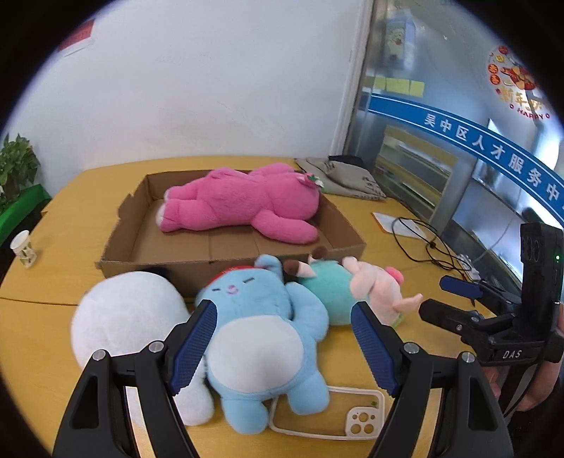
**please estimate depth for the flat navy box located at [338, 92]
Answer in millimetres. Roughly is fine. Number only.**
no flat navy box in view

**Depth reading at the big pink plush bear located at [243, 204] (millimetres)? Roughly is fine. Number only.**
416

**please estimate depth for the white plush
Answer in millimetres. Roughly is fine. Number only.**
154

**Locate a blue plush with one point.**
[261, 317]

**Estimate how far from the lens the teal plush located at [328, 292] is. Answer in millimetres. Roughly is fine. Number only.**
271

